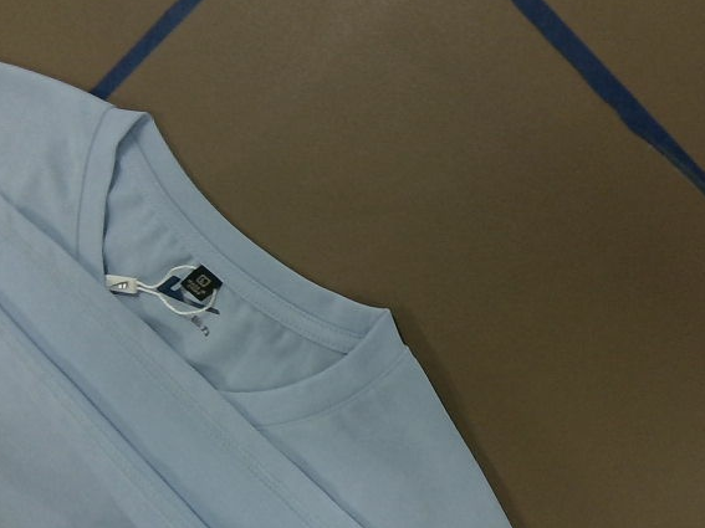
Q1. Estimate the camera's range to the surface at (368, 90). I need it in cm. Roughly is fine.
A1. 27 cm.

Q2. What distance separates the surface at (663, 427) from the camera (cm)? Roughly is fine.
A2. 24 cm.

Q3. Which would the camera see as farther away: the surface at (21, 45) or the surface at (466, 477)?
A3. The surface at (21, 45).

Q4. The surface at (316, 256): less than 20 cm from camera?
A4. No.

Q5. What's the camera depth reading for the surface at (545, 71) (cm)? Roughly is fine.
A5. 25 cm.

